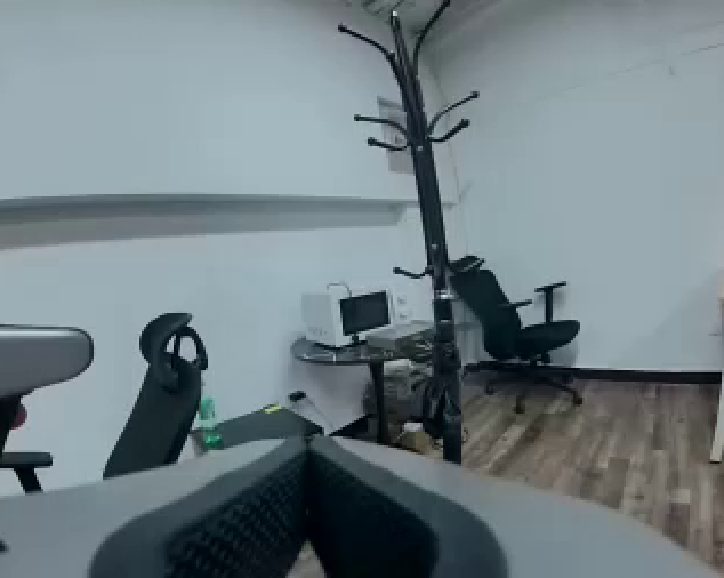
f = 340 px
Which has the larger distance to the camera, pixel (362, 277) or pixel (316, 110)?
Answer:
My answer is pixel (362, 277).
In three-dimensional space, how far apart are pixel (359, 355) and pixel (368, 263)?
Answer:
Approximately 3ft.
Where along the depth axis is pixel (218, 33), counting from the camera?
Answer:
I'd say 5ft.
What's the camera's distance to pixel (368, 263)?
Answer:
7ft from the camera.
